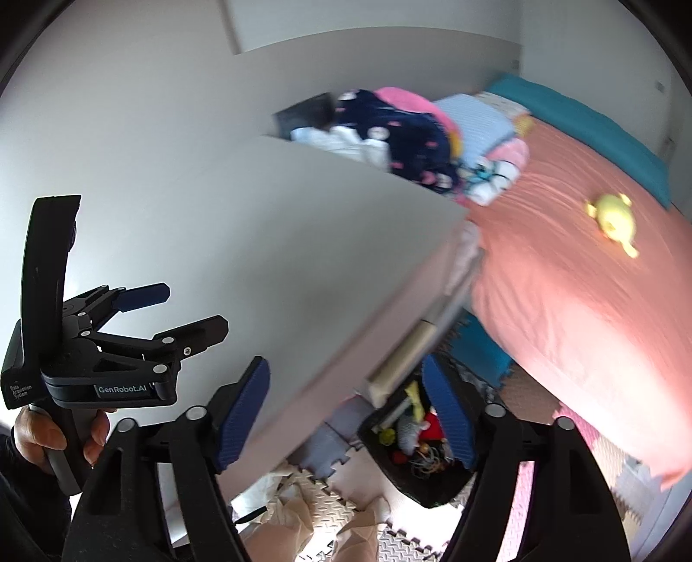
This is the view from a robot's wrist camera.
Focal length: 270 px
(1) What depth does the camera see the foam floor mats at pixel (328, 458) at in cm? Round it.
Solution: About 82 cm
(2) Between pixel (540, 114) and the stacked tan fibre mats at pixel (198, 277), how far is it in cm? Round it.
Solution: Not in the image
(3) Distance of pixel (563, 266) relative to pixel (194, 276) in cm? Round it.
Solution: About 84 cm
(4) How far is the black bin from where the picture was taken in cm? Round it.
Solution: About 71 cm
